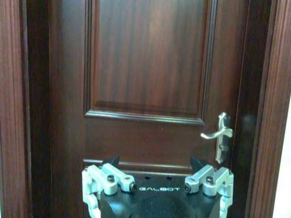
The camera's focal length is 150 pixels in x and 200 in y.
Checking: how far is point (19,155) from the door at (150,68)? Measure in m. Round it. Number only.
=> 0.44
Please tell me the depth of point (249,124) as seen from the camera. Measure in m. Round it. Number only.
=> 0.47
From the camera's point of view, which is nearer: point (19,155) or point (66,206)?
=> point (19,155)
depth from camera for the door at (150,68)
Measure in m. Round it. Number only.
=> 0.51
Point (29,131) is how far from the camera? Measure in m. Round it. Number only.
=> 0.42
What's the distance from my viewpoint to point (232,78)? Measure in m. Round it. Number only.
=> 0.52
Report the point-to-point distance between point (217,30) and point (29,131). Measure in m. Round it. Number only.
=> 0.64
